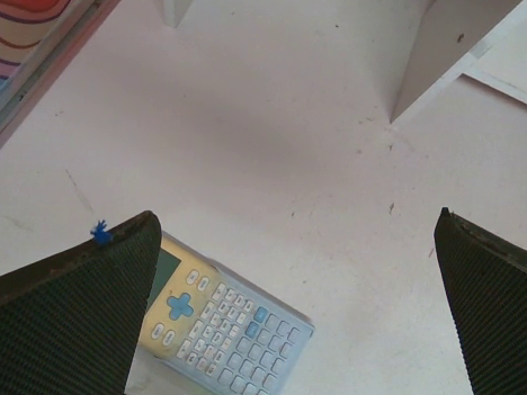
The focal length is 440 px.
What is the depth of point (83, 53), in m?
0.40
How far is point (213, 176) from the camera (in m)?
0.39
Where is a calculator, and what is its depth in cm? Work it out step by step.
Pixel: (213, 325)
Edge pixels: (186, 376), (244, 280)
Apparent size = √((244 − 186)² + (376 − 280)²) = 112 px
Real size ≈ 8.2 cm
Depth = focal length × real size ÷ apparent size = 440 × 8.2 ÷ 112 = 32.2 cm
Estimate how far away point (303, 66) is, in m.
0.45
